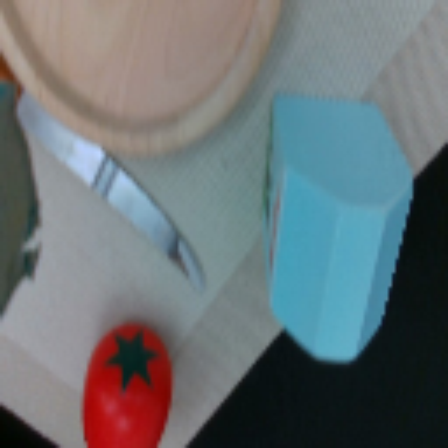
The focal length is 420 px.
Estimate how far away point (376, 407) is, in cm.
25.4
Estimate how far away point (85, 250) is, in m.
0.22
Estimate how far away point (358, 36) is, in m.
0.18
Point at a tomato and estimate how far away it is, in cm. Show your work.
Position in the image: (127, 379)
Edges: (85, 385), (169, 385)
Apparent span = 169 − 85 = 84 px
Real span ≈ 4.1 cm
Depth = focal length × real span ÷ apparent span = 420 × 4.1 ÷ 84 = 20.5 cm
